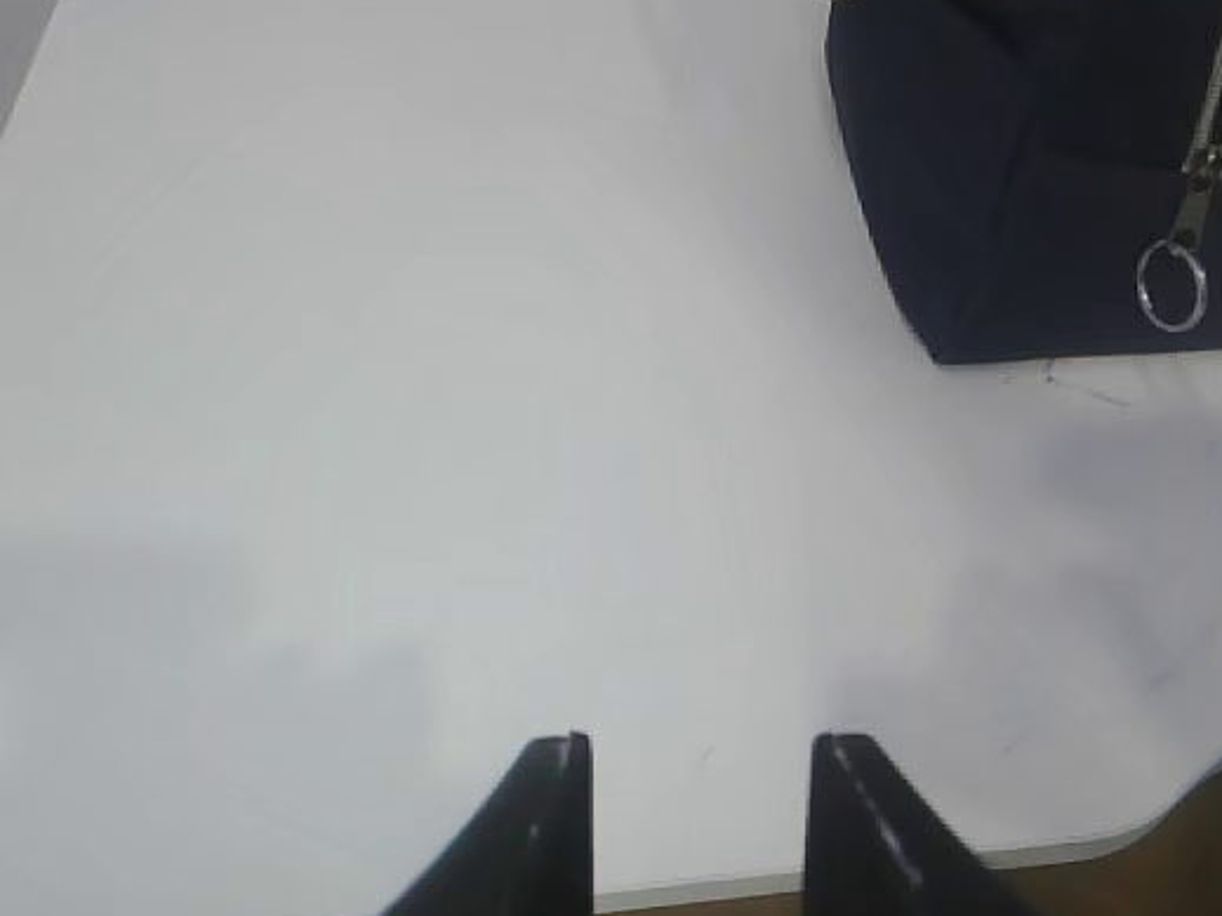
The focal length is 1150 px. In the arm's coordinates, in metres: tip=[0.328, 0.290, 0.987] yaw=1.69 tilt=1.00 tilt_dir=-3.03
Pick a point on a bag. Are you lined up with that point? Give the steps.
Bag: at (1084, 163)
Spot straight below the gripper: below the picture
Gap right in the picture: about 0.123 m
Gap up in the picture: about 0.264 m
Picture right, in the arm's axes = (cos(yaw), sin(yaw)) = (cos(1.69), sin(1.69)) = (-0.119, 0.993)
Picture up, in the arm's axes = (-sin(yaw), cos(yaw)) = (-0.993, -0.119)
Move = gap right * picture right + gap up * picture up = 0.123 * (-0.119, 0.993) + 0.264 * (-0.993, -0.119) = (-0.277, 0.091) m
Target = tip + move = (0.328, 0.290) + (-0.277, 0.091) = (0.051, 0.381) m
Length of the move = sqrt((-0.277)^2 + 0.091^2) = 0.292 m
Lined up (within 0.02 m)? 0.292 >= 0.02, so no
